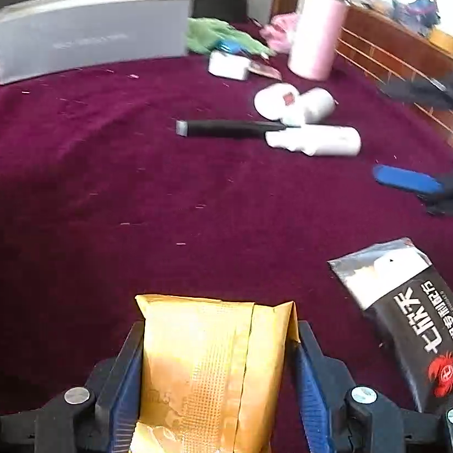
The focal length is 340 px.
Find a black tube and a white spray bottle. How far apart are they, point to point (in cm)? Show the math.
Black tube: at (227, 128), depth ≈ 31.4 cm
White spray bottle: at (318, 142), depth ≈ 30.6 cm
Offset in the image plane ≈ 8.9 cm
Depth offset = 31.4 − 30.6 = 0.8 cm
Straight-line distance = √(offset in the image plane² + depth offset²) = √(8.9² + 0.8²) = 8.9 cm
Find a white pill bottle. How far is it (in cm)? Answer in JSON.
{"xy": [312, 105], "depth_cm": 34.0}
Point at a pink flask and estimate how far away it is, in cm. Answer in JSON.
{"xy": [318, 39], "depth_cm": 41.3}
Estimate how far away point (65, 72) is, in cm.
39.0
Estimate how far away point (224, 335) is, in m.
0.099
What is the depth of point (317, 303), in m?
0.209
